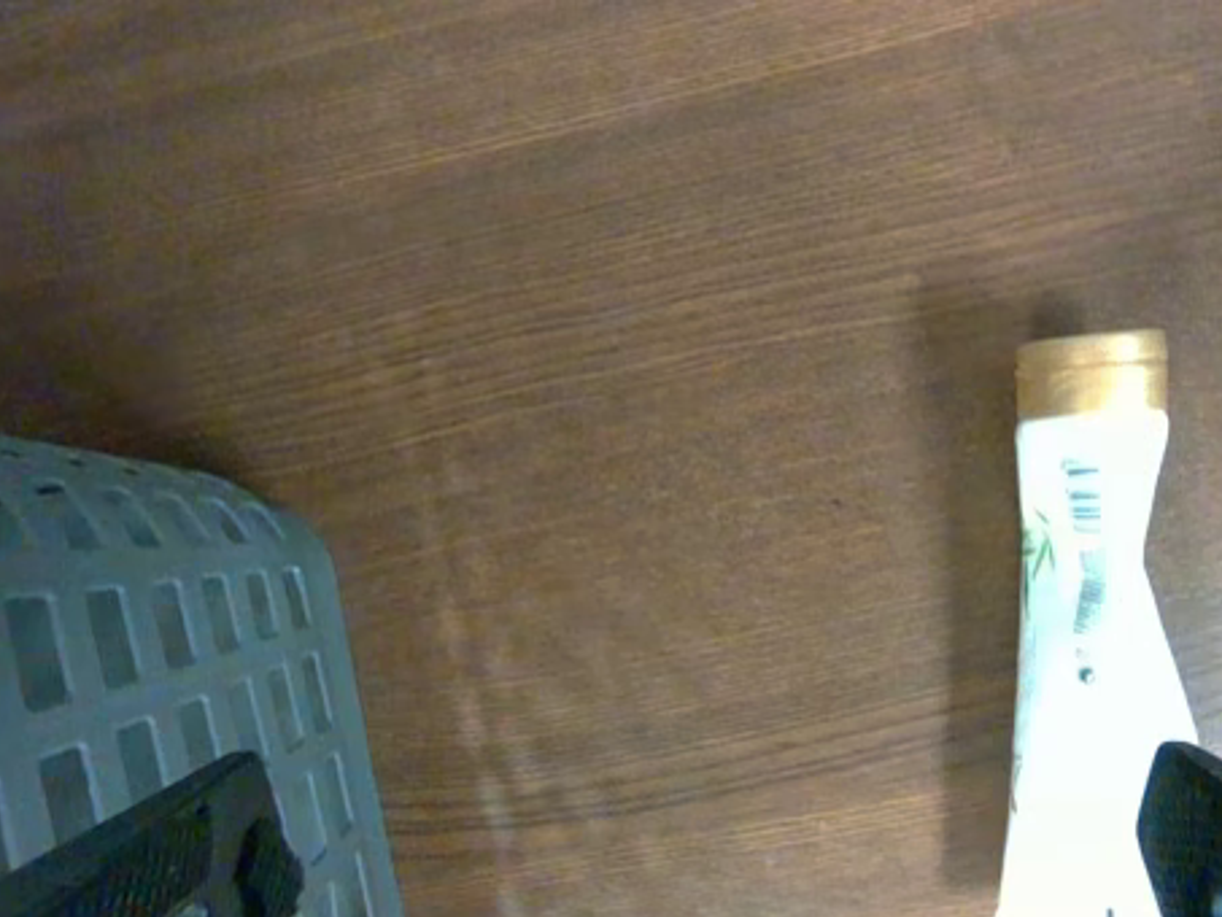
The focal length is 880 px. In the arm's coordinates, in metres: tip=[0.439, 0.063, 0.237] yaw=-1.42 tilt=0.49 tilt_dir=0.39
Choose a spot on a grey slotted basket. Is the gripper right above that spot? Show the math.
Grey slotted basket: at (98, 632)
Going straight down, the gripper lands at: (794, 589)
Gap right in the image ~ -0.165 m
Gap up in the image ~ 0.000 m
Image right, in the arm's axes = (cos(yaw), sin(yaw)) = (cos(-1.42), sin(-1.42)) = (0.150, -0.989)
Image up, in the arm's axes = (-sin(yaw), cos(yaw)) = (0.989, 0.150)
Move = gap right * image right + gap up * image up = -0.165 * (0.150, -0.989) + 0.000 * (0.989, 0.150) = (-0.025, 0.163) m
New position = tip + move = (0.439, 0.063) + (-0.025, 0.163) = (0.414, 0.226) m
Length of the move = sqrt((-0.025)**2 + 0.163**2) = 0.165 m
Lined up (within 0.02 m)? 0.165 >= 0.02, so no
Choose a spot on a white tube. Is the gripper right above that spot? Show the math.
White tube: at (1104, 705)
Going straight down, the gripper lands at: (794, 589)
Gap right in the image ~ 0.107 m
Gap up in the image ~ -0.034 m
Image right, in the arm's axes = (cos(yaw), sin(yaw)) = (cos(-1.42), sin(-1.42)) = (0.150, -0.989)
Image up, in the arm's axes = (-sin(yaw), cos(yaw)) = (0.989, 0.150)
Move = gap right * image right + gap up * image up = 0.107 * (0.150, -0.989) + (-0.034) * (0.989, 0.150) = (-0.018, -0.111) m
New position = tip + move = (0.439, 0.063) + (-0.018, -0.111) = (0.421, -0.048) m
Length of the move = sqrt((-0.018)**2 + (-0.111)**2) = 0.112 m
Lined up (within 0.02 m)? 0.112 >= 0.02, so no
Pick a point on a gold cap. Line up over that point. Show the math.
Gold cap: at (1099, 373)
Going straight down, the gripper lands at: (794, 589)
Gap right in the image ~ 0.103 m
Gap up in the image ~ 0.077 m
Image right, in the arm's axes = (cos(yaw), sin(yaw)) = (cos(-1.42), sin(-1.42)) = (0.150, -0.989)
Image up, in the arm's axes = (-sin(yaw), cos(yaw)) = (0.989, 0.150)
Move = gap right * image right + gap up * image up = 0.103 * (0.150, -0.989) + 0.077 * (0.989, 0.150) = (0.092, -0.090) m
New position = tip + move = (0.439, 0.063) + (0.092, -0.090) = (0.531, -0.027) m
Length of the move = sqrt(0.092**2 + (-0.090)**2) = 0.129 m
Lined up already (within 0.02 m)? 0.129 >= 0.02, so no
